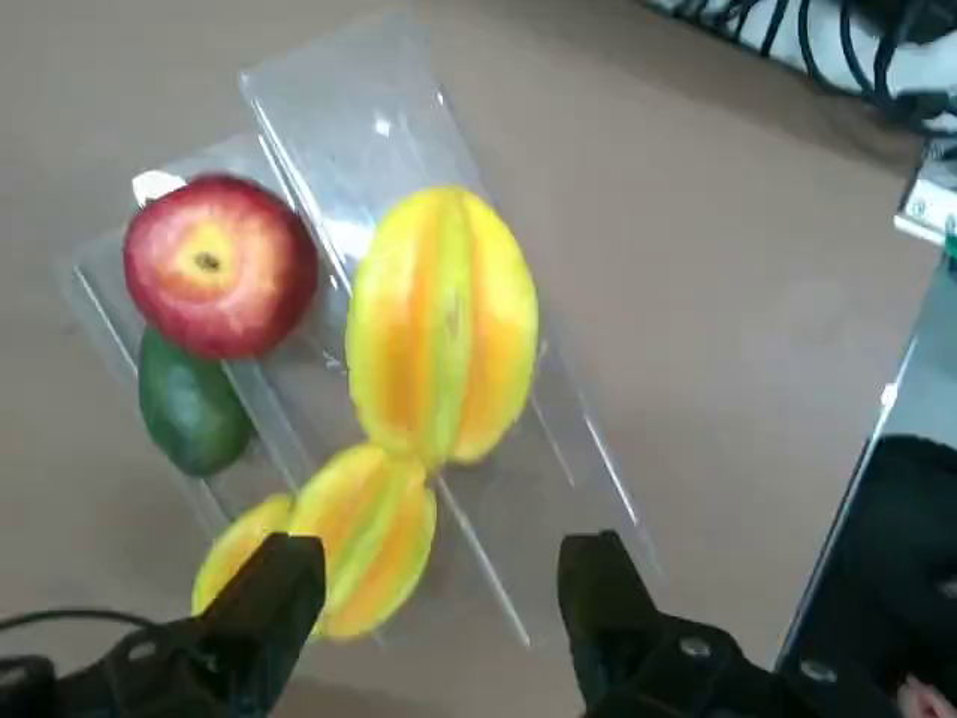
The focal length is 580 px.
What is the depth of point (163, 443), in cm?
31.6
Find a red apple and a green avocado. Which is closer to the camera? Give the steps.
Red apple: pixel (219, 265), depth ≈ 23.4 cm
Green avocado: pixel (192, 401), depth ≈ 31.2 cm
Comparison: 23.4 < 31.2
Closer to the camera: red apple
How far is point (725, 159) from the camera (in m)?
0.41
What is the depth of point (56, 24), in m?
0.36
